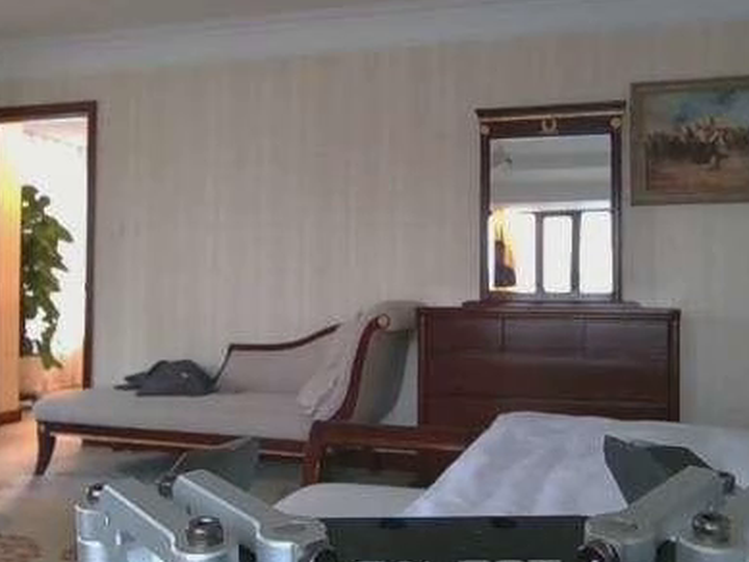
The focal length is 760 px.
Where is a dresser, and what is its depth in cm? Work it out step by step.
Location: (574, 358)
Edge pixels: (418, 365), (678, 365)
Size in pixels = 678 - 418 = 260 px
Physical size ~ 114.3 cm
Depth = focal length * physical size / size in pixels = 760 * 114.3 / 260 = 334.1 cm
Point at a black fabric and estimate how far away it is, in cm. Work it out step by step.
Location: (172, 378)
Edge pixels: (126, 378), (212, 378)
Size in pixels = 212 - 126 = 86 px
Physical size ~ 48.9 cm
Depth = focal length * physical size / size in pixels = 760 * 48.9 / 86 = 432.1 cm
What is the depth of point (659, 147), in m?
3.710
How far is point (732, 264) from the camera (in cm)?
361.9
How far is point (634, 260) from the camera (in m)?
3.739
